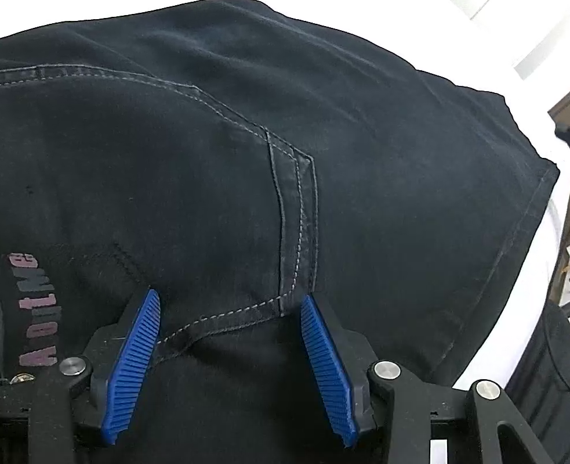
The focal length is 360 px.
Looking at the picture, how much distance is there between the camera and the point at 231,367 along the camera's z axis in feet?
0.404

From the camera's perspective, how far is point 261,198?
15.2cm

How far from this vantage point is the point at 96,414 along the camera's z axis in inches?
2.41

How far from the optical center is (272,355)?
0.424 feet

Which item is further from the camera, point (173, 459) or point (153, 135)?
point (153, 135)

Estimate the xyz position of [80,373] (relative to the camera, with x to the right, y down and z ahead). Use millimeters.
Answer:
(-45, 33, 69)

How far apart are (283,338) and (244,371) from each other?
0.020 meters

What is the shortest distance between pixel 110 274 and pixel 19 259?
0.111 feet

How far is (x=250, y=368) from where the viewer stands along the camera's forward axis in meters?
0.125

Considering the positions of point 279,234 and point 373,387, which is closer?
point 373,387

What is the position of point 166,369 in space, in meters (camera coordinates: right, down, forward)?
(-0.039, 0.048, 0.114)

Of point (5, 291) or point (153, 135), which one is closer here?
point (5, 291)

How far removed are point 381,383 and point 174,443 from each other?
0.072 m

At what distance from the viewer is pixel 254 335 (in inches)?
5.10

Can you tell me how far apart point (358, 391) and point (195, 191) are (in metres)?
0.096

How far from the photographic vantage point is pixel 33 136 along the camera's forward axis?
4.57 inches

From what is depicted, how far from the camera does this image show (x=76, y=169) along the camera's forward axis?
121 millimetres

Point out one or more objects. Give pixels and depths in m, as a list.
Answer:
- black denim pants [181, 159]: 0.140 m
